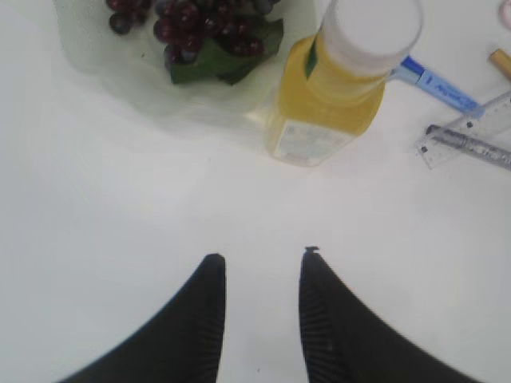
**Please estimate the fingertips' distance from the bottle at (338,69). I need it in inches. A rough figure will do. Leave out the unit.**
4

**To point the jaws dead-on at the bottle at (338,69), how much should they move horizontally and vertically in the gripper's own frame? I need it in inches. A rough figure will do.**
right: 1, then up: 2

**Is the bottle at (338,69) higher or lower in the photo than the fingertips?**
higher

